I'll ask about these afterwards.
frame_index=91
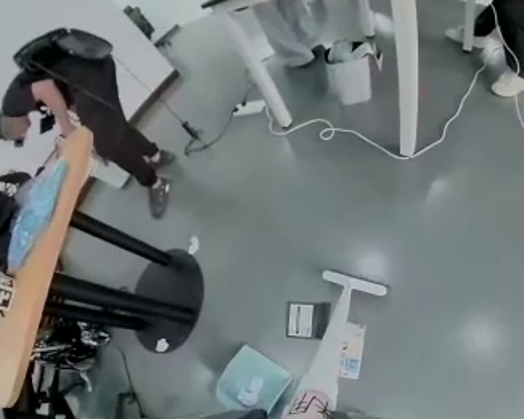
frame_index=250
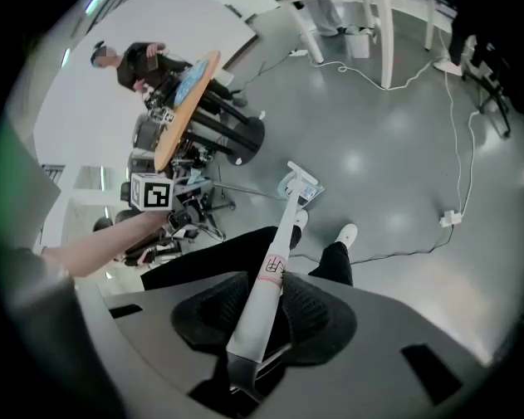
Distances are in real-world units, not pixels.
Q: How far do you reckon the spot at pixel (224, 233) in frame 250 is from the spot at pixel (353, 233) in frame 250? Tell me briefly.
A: 1.320 meters or so.
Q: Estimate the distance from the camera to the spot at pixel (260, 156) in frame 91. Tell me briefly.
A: Depth: 1.466 meters.
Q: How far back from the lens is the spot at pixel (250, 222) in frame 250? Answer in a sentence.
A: The depth is 1.231 meters.
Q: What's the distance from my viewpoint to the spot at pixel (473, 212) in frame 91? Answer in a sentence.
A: It's roughly 0.783 meters from the lens.
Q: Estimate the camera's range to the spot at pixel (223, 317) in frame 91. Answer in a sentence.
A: It's 1.040 meters away.
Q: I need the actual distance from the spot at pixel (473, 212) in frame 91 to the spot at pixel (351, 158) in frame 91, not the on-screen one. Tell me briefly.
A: Approximately 0.603 meters.
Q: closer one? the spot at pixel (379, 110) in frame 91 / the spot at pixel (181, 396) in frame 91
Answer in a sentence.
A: The spot at pixel (181, 396) in frame 91 is closest.
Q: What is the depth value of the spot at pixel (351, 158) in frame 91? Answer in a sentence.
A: It's about 1.174 meters away.
